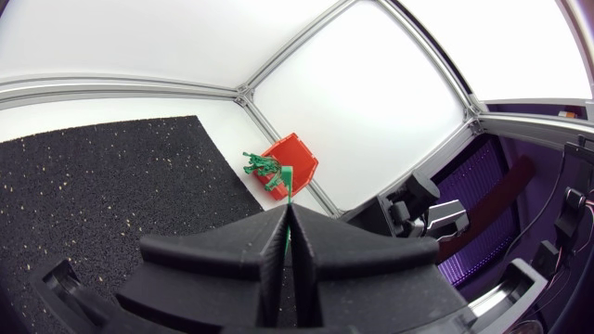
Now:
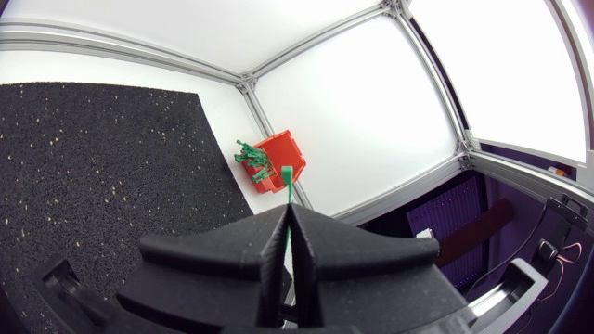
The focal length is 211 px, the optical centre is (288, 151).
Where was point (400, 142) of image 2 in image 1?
[407, 121]
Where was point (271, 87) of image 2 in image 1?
[269, 94]
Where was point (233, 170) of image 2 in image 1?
[246, 182]
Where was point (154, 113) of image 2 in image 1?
[156, 142]
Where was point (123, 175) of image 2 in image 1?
[136, 207]
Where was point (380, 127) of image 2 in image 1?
[384, 111]
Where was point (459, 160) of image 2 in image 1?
[470, 127]
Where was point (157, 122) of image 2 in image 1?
[160, 149]
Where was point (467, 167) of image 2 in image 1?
[479, 132]
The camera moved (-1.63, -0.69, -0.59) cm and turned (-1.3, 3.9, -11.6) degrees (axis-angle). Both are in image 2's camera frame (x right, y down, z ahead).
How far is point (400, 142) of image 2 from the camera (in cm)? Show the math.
In image 1: (407, 121)
Lens distortion: too large to triangulate
Depth by eye ≈ 76.8 cm
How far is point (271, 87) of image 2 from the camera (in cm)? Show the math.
In image 1: (269, 94)
Lens distortion: small
Without the rotation = (269, 94) rotated by (1.3, -3.9, 11.6) degrees = (267, 84)
Parallax in x = 267 − 271 = -4 px, too small to triangulate
Depth by eye ≈ 87.2 cm
